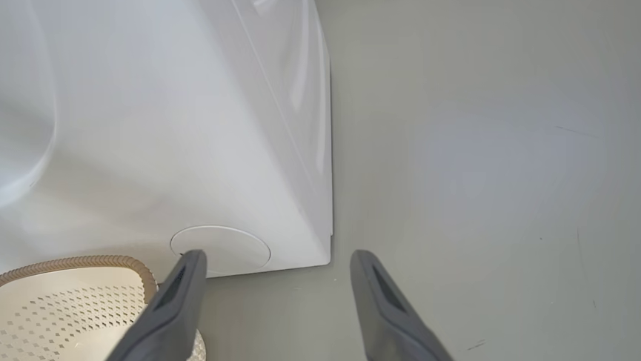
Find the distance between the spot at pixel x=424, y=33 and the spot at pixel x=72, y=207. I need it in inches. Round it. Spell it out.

Twenty-one inches

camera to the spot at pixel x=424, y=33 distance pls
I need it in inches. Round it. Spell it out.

Twenty-three inches

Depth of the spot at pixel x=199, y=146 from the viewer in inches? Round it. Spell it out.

Nine inches

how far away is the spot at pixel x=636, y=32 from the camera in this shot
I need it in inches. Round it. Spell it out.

Nineteen inches

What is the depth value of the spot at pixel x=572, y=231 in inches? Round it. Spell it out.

Fourteen inches

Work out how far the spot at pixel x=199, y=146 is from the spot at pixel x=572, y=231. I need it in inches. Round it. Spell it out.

Thirteen inches

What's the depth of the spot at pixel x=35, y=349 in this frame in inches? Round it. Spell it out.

Fifteen inches

